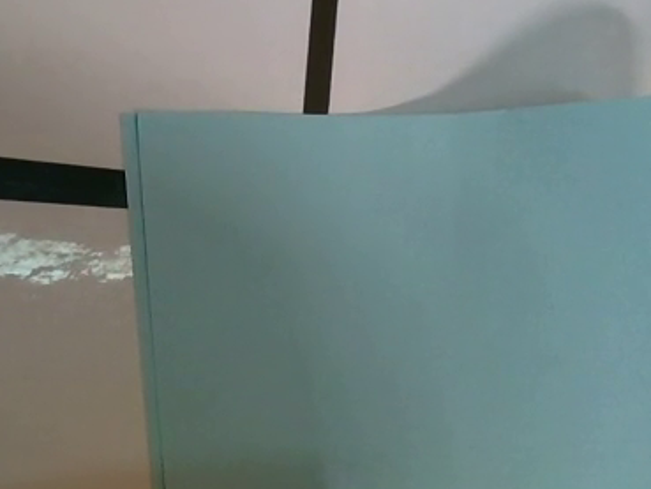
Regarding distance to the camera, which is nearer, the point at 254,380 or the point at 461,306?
the point at 254,380

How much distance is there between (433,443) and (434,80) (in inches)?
2.17

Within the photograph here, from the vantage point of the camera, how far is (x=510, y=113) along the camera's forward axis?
11.0 cm

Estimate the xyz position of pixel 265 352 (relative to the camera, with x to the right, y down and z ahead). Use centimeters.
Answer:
(-0.8, 1.4, 8.7)

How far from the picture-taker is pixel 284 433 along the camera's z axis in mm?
90

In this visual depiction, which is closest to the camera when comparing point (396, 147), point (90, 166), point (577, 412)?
point (90, 166)

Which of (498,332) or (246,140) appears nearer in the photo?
(246,140)

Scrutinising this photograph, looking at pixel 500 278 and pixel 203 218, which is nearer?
pixel 203 218

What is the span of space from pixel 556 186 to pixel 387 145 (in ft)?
0.110

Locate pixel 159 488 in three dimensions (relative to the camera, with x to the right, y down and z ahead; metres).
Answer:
(-0.019, 0.029, 0.079)

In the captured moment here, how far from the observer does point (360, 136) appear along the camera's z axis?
94 millimetres

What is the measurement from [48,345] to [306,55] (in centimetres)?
4.6

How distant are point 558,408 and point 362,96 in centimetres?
7.0

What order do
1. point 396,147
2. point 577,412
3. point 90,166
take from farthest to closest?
1. point 577,412
2. point 396,147
3. point 90,166

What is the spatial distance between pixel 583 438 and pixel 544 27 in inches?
2.92

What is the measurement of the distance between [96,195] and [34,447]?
27 millimetres

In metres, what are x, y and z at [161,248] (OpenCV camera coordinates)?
(-0.018, 0.000, 0.078)

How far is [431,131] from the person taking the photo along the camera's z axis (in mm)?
102

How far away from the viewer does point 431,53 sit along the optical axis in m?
0.101

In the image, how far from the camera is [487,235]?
109 millimetres

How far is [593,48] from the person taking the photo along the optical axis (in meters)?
0.125

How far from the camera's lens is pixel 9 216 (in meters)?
0.068

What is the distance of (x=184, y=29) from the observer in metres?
0.078
